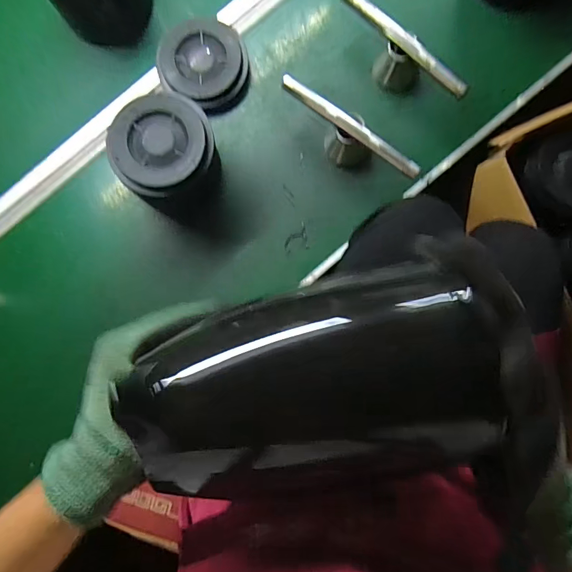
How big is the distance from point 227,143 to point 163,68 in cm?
12.7

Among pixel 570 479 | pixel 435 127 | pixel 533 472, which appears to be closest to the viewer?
pixel 533 472

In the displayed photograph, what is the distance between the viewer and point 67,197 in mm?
590

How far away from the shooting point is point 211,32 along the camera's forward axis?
1.861ft

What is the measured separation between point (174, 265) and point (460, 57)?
49.2 centimetres

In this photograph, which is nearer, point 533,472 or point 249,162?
point 533,472

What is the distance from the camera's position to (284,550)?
264mm

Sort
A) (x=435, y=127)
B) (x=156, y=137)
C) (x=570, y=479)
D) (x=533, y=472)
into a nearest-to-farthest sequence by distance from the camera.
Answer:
(x=533, y=472) → (x=570, y=479) → (x=156, y=137) → (x=435, y=127)

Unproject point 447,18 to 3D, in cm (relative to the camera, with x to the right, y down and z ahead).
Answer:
(22.9, -37.9, 58.6)

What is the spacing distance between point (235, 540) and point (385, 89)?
56.5 cm

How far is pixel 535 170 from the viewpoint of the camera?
564mm

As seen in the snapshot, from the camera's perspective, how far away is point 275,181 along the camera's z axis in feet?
1.884

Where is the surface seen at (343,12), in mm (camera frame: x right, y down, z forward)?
(80, -381, 577)

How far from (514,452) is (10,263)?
0.673 metres

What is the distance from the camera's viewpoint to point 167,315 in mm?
276

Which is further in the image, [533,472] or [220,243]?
[220,243]

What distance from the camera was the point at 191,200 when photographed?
56.8 centimetres

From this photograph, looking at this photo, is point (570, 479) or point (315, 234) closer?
point (570, 479)

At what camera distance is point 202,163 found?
48.7 centimetres

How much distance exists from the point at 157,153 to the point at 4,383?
470mm

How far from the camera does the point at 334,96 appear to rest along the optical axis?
59.0 cm

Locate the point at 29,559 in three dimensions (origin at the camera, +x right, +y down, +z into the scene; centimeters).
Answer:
(-14.8, 15.8, 23.9)

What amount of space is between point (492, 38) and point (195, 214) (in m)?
0.470
